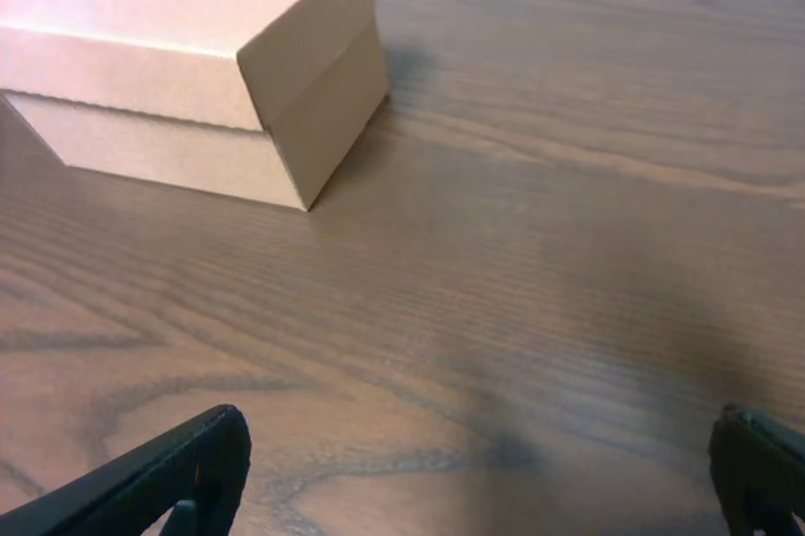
Q1. teleop check: sideways distance from claw to the box seen at x=210, y=96? A rough figure will do.
A1. Around 0.13 m to the left.

Q2. Quick one: in the hand's frame, is the box seen at x=210, y=96 up or down from the tool line, and how far? A rough figure will do.
A2. Target offset 0.05 m up.

Q3. Does the TCP fall short of the box seen at x=210, y=96 after 0.1 m along its heading?
A3. Yep

